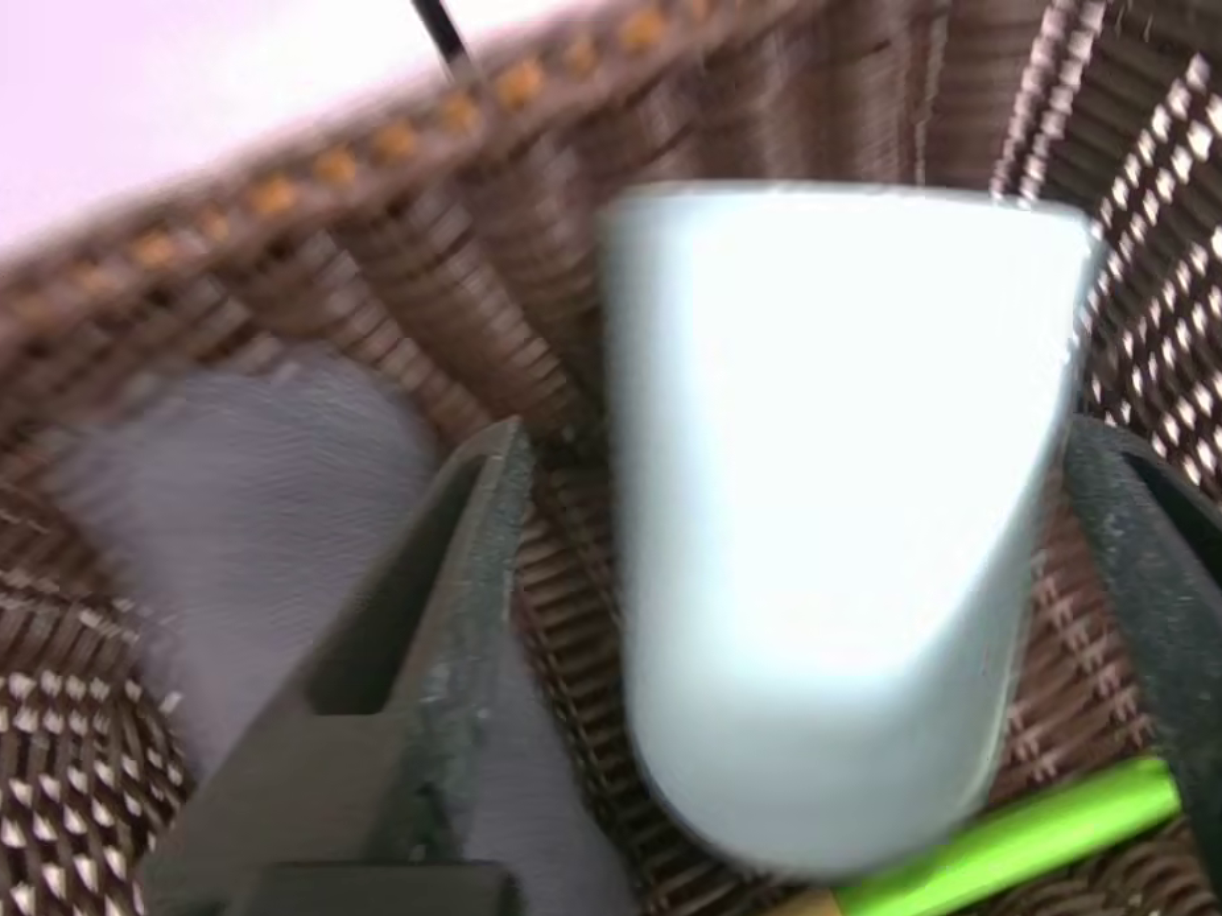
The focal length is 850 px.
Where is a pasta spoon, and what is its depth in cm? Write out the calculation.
Pixel: (1012, 845)
Edges: (950, 841), (976, 903)
Size in pixels = sqrt((976 - 950)^2 + (903 - 841)^2) = 67 px
Actual size ≈ 1.3 cm
Distance from the camera = focal length * actual size / size in pixels = 850 * 1.3 / 67 = 16.5 cm
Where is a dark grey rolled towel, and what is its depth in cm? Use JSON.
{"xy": [247, 528], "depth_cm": 14.8}
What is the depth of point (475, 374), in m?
0.176
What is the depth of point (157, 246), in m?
0.129
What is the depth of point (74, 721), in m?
0.182
